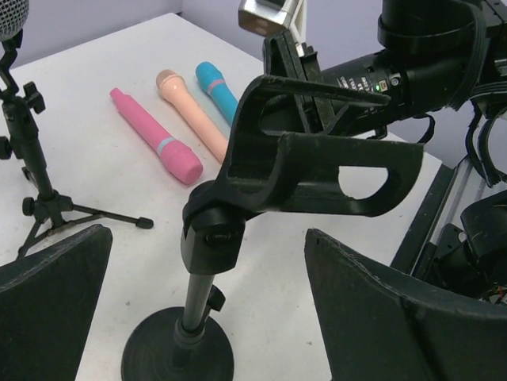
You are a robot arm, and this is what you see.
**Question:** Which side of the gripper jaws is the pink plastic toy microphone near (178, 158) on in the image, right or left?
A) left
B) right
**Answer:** A

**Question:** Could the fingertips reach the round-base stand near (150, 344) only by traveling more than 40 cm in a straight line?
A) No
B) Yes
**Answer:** A

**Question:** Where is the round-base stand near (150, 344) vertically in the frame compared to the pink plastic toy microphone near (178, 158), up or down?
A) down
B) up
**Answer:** A

